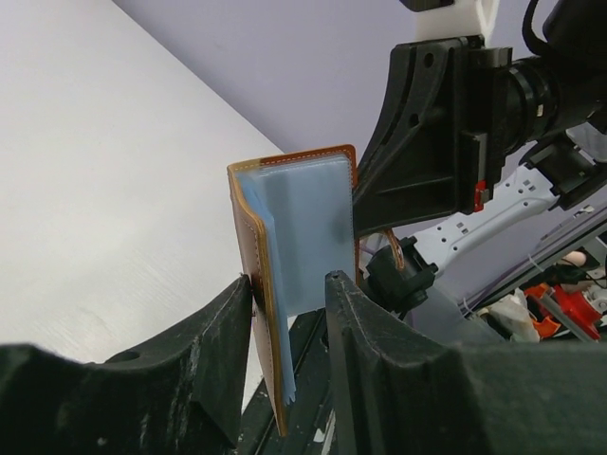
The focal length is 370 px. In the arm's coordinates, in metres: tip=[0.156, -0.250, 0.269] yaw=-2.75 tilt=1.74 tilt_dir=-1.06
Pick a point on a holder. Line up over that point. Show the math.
Holder: pixel (303, 228)
Where the gripper would land: below the image
Offset right in the image ≈ 0.016 m
Offset up in the image ≈ 0.060 m
Image right, in the arm's axes = (cos(yaw), sin(yaw)) = (cos(-2.75), sin(-2.75)) = (-0.924, -0.382)
Image up, in the arm's axes = (-sin(yaw), cos(yaw)) = (0.382, -0.924)
Move = offset right · image right + offset up · image up = 0.016 · (-0.924, -0.382) + 0.060 · (0.382, -0.924) = (0.008, -0.062) m
Target = tip + move = (0.156, -0.250) + (0.008, -0.062) = (0.164, -0.312) m
Length of the move = √(0.008² + (-0.062)²) = 0.063 m
Lined up before moving (within 0.02 m)? 0.063 ≥ 0.02, so no
